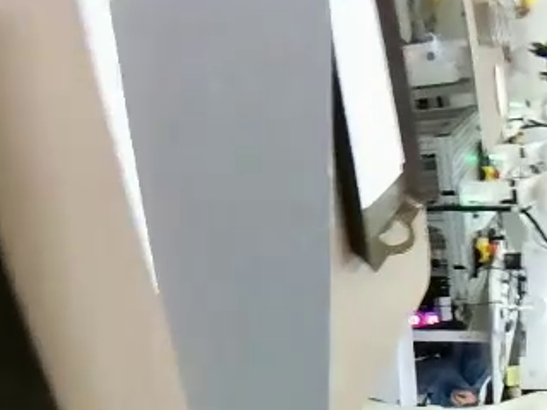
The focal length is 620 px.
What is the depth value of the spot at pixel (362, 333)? 0.717 m.
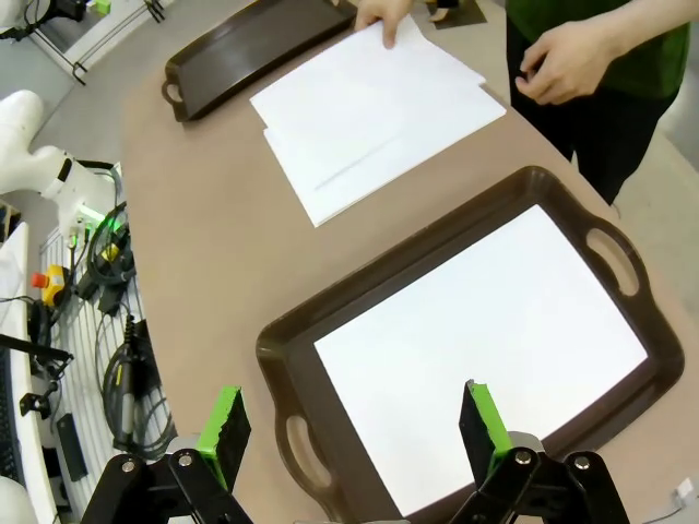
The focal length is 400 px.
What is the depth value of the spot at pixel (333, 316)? 0.434 m.
